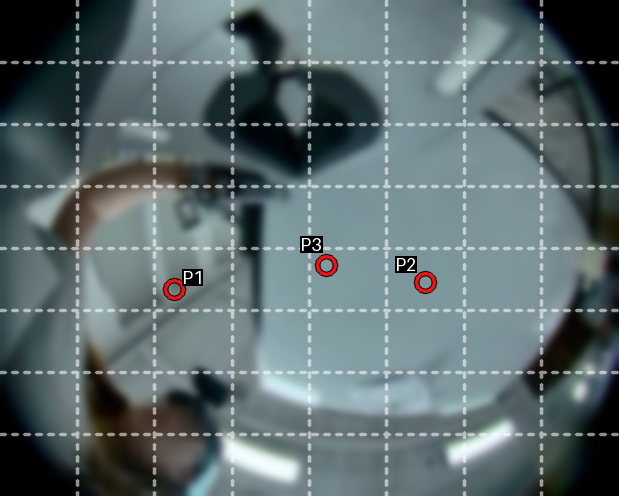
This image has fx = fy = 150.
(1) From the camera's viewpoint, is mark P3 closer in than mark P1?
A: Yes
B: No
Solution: A: Yes
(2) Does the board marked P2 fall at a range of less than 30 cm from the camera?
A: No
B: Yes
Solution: B: Yes
